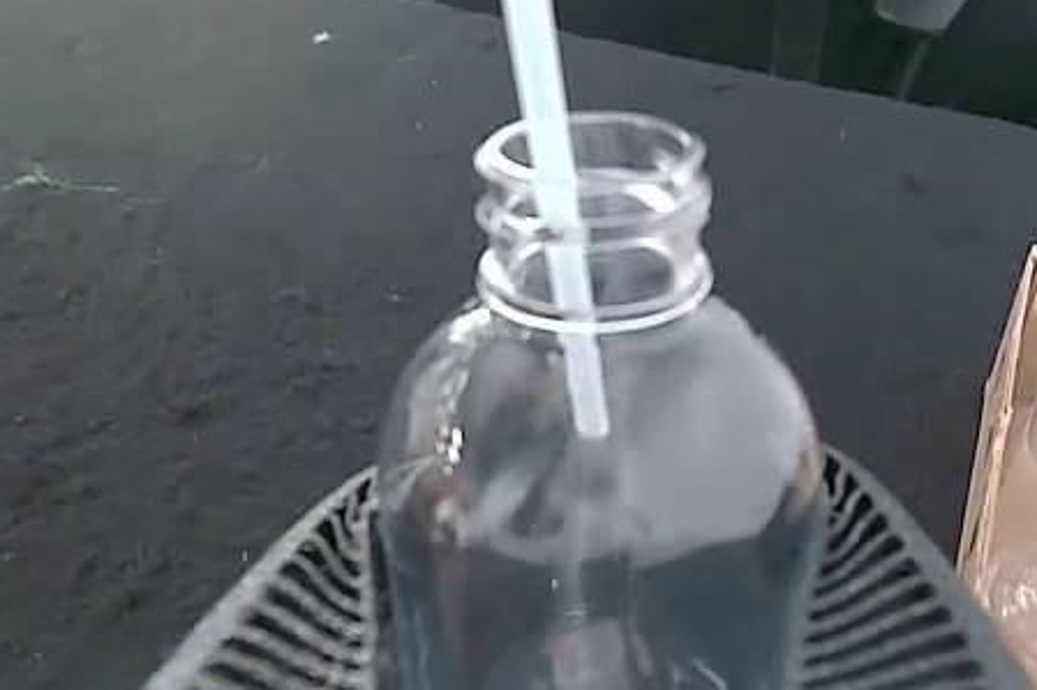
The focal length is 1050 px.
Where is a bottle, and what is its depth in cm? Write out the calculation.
Location: (599, 591)
Endpoints: (377, 484), (821, 484)
Span in pixels = 821 - 377 = 444 px
True span ~ 4.6 cm
Depth = focal length * true span / span in pixels = 1050 * 4.6 / 444 = 10.9 cm
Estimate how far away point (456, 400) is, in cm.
10.5
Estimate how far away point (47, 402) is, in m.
0.338
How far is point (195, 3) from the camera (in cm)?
58.1
